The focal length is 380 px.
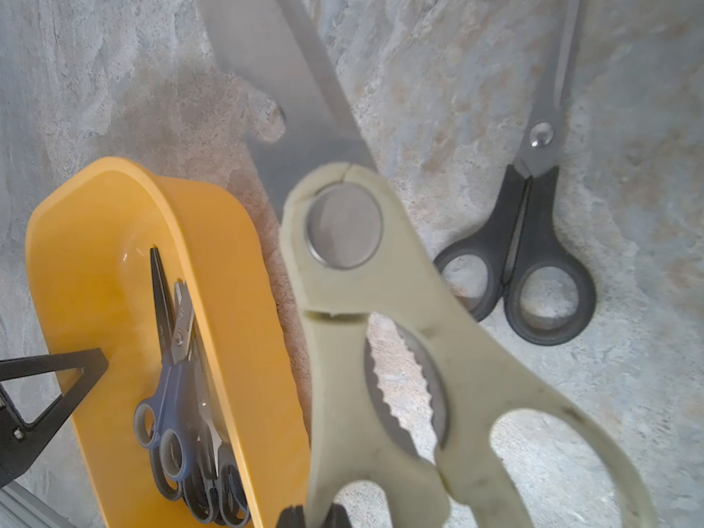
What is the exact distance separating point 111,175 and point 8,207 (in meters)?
0.285

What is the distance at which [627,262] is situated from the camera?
15.5 cm

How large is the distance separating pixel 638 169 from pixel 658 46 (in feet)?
0.120

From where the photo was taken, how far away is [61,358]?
0.226 meters

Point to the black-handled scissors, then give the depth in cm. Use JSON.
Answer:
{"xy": [528, 231], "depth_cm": 16.3}

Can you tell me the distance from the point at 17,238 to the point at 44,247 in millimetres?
204

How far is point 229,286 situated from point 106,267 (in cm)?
14.2

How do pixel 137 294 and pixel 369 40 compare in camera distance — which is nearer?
pixel 369 40

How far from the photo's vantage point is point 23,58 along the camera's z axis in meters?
0.301

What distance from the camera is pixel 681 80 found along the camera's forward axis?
14.3 centimetres

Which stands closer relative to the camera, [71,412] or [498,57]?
[498,57]

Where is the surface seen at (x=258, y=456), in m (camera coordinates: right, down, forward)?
(-0.047, 0.090, 0.176)

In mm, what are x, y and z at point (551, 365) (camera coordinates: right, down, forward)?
(86, 42, 171)

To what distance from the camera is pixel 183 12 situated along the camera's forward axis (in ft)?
0.743

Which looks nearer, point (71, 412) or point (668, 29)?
point (668, 29)

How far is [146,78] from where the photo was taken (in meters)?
0.247

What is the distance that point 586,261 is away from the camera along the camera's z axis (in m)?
0.161

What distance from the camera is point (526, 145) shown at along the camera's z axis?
16.4 centimetres

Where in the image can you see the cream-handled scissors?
(400, 359)
